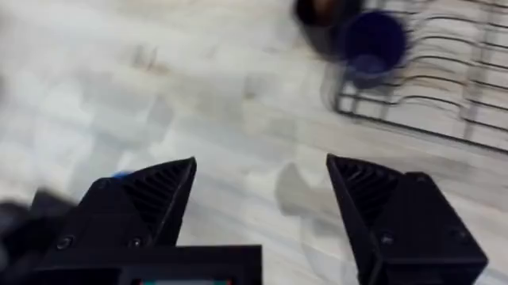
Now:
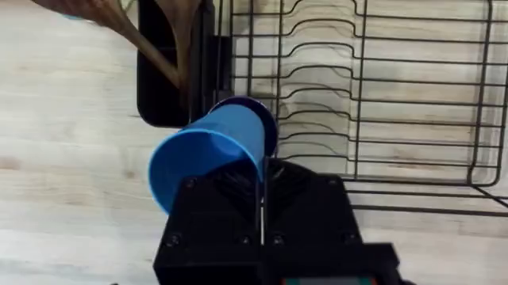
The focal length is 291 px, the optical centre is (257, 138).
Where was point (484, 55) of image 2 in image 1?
out of view
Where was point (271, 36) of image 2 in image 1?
out of view
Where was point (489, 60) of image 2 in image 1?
out of view
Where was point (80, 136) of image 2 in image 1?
[219, 58]
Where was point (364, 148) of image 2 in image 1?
[478, 110]
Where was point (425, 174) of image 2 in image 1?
out of view
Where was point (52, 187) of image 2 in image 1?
[187, 94]
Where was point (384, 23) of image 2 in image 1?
out of view
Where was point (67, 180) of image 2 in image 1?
[200, 91]
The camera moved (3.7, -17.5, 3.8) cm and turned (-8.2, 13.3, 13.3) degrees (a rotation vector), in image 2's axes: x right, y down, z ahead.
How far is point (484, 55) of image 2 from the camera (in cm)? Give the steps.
Same point in image 1: out of view, so can't triangulate
Depth ≈ 39.4 cm
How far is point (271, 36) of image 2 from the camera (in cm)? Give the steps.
Same point in image 1: out of view, so can't triangulate
Depth ≈ 39.8 cm
